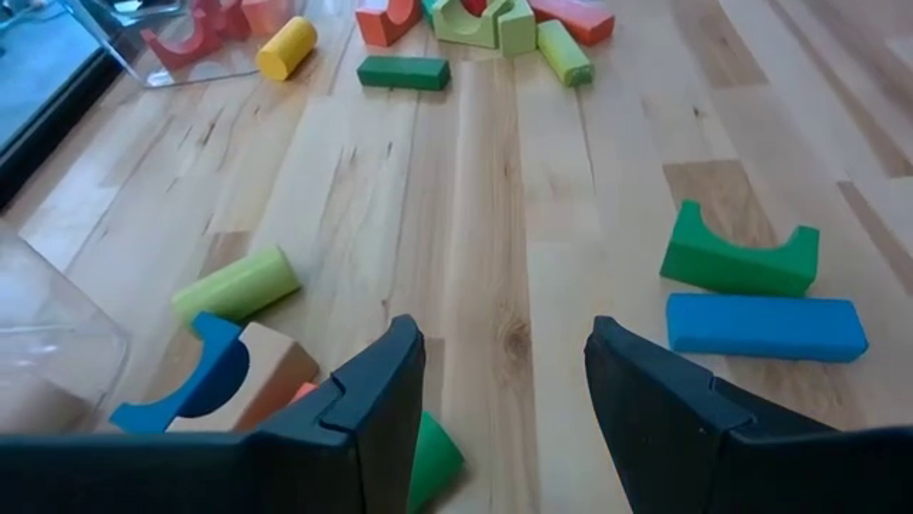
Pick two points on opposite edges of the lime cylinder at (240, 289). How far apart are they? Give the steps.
Actual size ≈ 6.3 cm
Endpoints: (179, 320), (292, 264)
Apparent size = √((292 − 179)² + (320 − 264)²) = 126 px
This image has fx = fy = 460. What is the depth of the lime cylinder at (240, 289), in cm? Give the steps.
Depth = focal length × actual size / apparent size = 460 × 6.3 / 126 = 23.0 cm
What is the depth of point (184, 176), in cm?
35.1
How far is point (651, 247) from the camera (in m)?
0.253
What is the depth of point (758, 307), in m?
0.205
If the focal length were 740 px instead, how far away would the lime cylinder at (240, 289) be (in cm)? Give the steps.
Depth = focal length × actual size / apparent size = 740 × 6.3 / 126 = 37.0 cm
